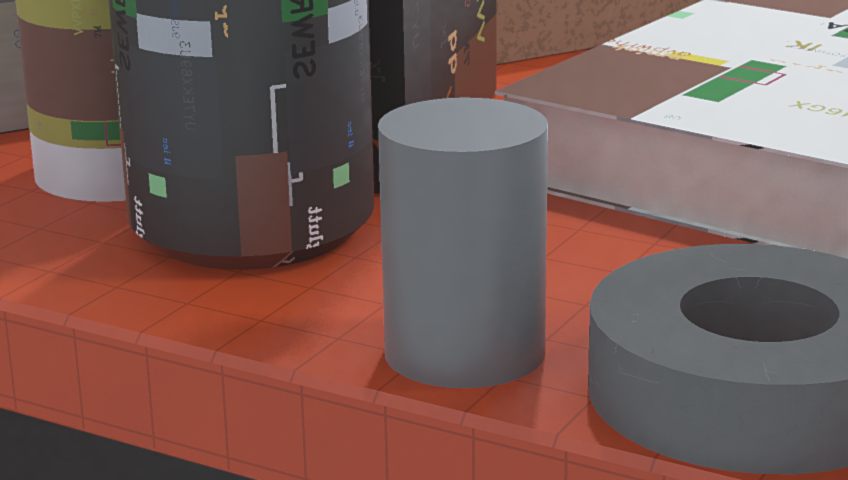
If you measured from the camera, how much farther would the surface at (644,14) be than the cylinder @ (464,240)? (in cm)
~24.9 centimeters.
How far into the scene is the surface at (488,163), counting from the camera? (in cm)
~35.4 centimeters.
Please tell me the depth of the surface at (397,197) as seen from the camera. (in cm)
~36.3 centimeters.
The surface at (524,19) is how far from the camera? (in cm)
~58.6 centimeters.
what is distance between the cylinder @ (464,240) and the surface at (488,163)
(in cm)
~1.7 centimeters.
